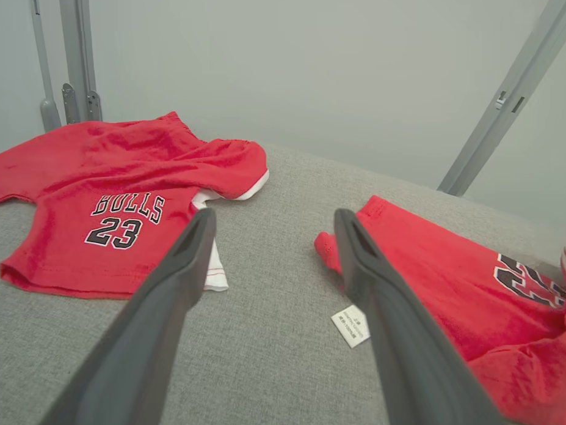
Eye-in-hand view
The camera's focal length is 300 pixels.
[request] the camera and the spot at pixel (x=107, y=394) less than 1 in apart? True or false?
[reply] False
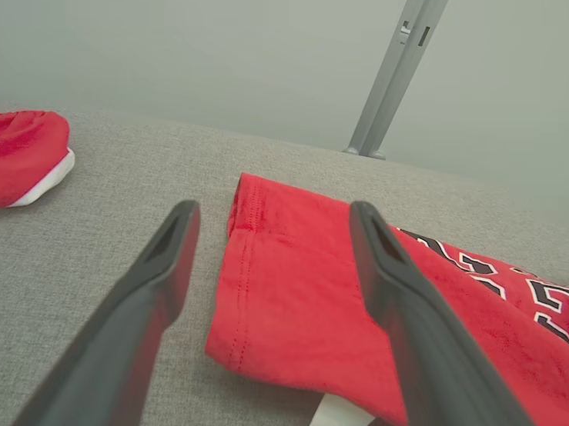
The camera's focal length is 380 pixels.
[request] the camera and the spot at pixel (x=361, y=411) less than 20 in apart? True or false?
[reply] True
